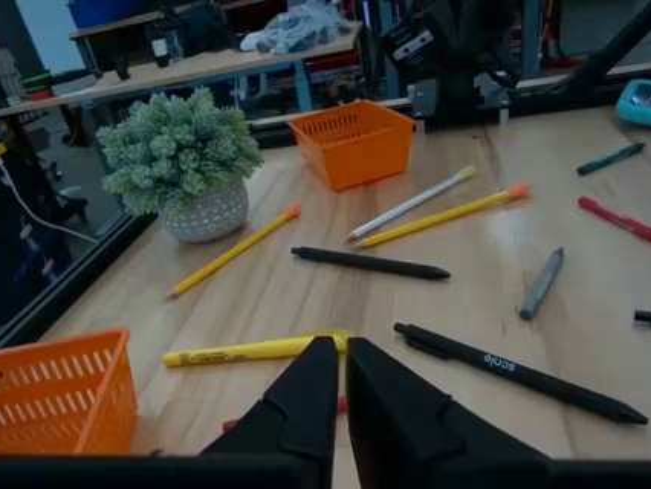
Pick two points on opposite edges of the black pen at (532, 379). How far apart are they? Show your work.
True size ≈ 14.2 cm
Edges: (396, 330), (647, 421)
Size in pixels = √((647 − 396)² + (421 − 330)²) = 267 px
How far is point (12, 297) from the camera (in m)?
2.127
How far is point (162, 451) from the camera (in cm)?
28.3
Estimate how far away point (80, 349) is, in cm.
29.1
